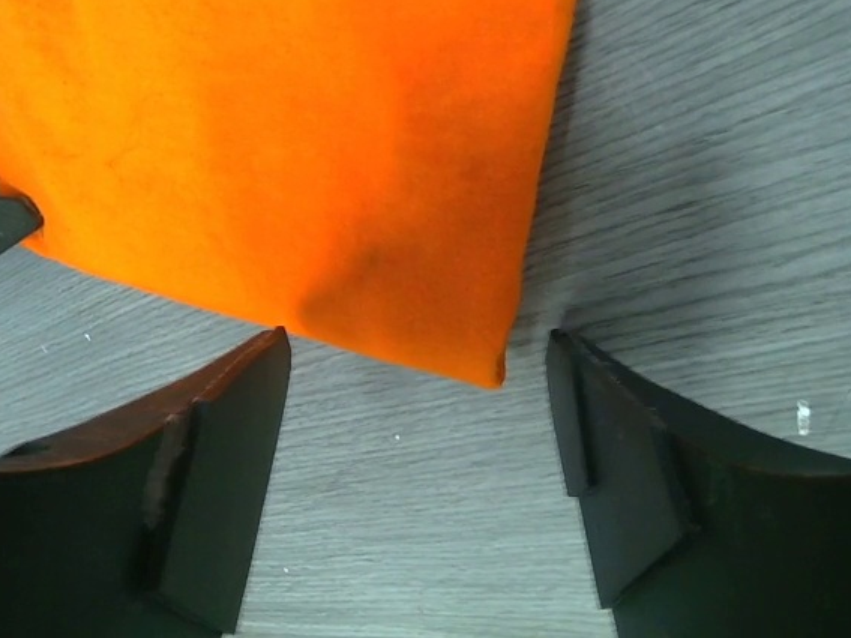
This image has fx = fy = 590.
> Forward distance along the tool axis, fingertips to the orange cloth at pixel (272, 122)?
About 49 mm.
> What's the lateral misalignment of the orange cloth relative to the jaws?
Left by 39 mm.
